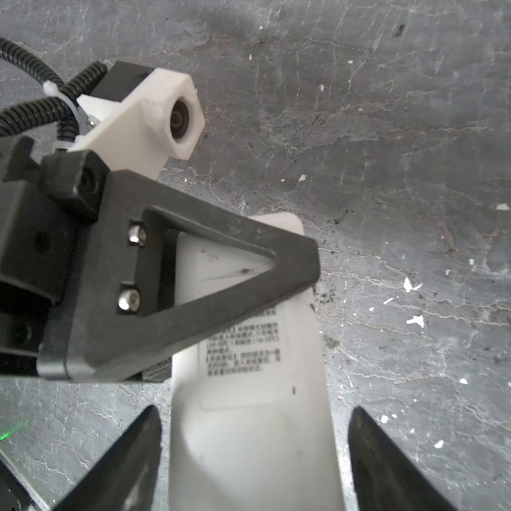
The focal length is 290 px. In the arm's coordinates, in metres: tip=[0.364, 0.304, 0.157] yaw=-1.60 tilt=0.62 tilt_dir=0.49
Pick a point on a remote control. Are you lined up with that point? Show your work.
Remote control: pixel (248, 354)
Where the gripper would land if it went straight down: (252, 419)
Error right in the image ~ -0.002 m
Error up in the image ~ 0.020 m
Image right, in the arm's axes = (cos(yaw), sin(yaw)) = (cos(-1.60), sin(-1.60)) = (-0.029, -1.000)
Image up, in the arm's axes = (-sin(yaw), cos(yaw)) = (1.000, -0.029)
Move = error right * image right + error up * image up = -0.002 * (-0.029, -1.000) + 0.020 * (1.000, -0.029) = (0.020, 0.001) m
Target = tip + move = (0.364, 0.304) + (0.020, 0.001) = (0.384, 0.305) m
Distance to move = sqrt(0.020**2 + 0.001**2) = 0.02002 m
Lined up (within 0.02 m)? 0.02002 >= 0.02, so no
